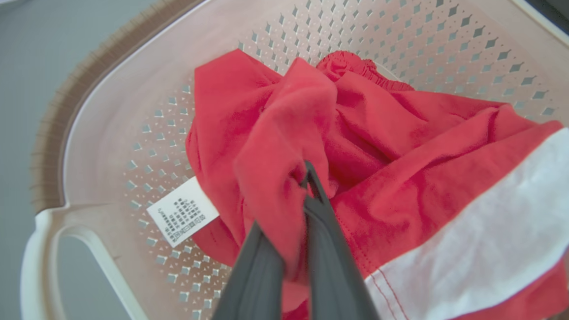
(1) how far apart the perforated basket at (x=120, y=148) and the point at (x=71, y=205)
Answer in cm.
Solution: approx 3.7 centimeters
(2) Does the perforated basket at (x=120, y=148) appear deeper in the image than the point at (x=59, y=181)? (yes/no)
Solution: yes
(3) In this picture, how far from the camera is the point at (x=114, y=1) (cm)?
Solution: 27.3 centimeters.
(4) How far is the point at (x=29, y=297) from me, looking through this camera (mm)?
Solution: It's 64 millimeters away.
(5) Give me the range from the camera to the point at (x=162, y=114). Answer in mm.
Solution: It's roughly 143 millimeters from the lens.
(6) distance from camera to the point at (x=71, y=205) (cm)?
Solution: It's roughly 9.1 centimeters from the lens.
